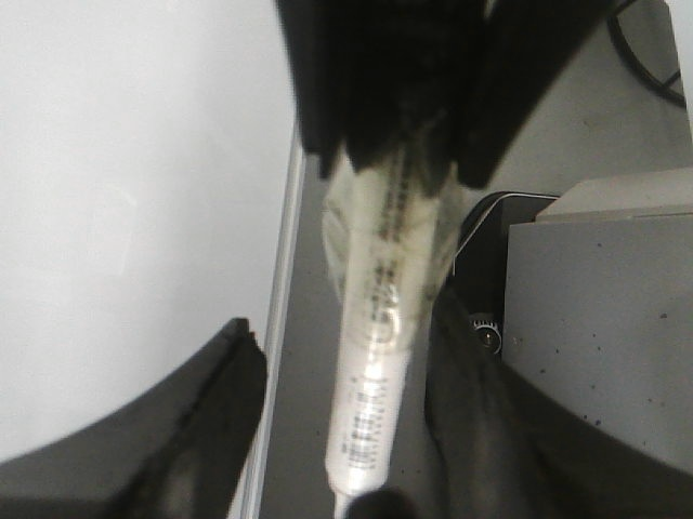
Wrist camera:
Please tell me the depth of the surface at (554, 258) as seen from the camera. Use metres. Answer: Around 0.74 metres
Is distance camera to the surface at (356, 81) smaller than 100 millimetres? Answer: Yes
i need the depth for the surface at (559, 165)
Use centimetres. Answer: Around 110 centimetres
